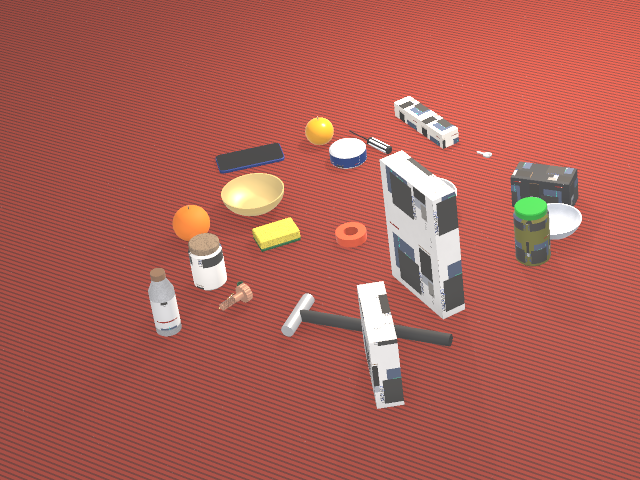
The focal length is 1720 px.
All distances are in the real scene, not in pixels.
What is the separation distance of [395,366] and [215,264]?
0.554 metres

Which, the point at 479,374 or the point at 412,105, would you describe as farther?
the point at 412,105

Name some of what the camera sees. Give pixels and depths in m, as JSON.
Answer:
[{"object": "bottle", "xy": [163, 304], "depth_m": 3.447}]

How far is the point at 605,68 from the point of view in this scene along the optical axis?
4.159 meters

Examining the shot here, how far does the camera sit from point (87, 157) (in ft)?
13.439

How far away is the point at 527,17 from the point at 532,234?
108.1cm

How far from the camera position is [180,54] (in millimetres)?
4461

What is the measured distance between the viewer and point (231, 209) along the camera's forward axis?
12.419 feet

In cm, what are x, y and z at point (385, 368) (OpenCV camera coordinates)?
(12.1, 23.8, 318.4)

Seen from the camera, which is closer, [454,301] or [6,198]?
[454,301]

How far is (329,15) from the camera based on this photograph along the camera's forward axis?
4542mm

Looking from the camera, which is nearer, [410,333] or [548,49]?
[410,333]

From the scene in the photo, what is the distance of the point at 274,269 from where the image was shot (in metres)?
3.640

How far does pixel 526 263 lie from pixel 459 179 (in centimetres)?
37.0

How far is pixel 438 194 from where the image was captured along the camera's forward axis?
3286 mm

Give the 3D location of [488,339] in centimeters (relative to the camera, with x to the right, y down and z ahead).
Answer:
(33.0, 19.5, 336.9)

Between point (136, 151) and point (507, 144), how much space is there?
0.879m

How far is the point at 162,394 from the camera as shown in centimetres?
334.5
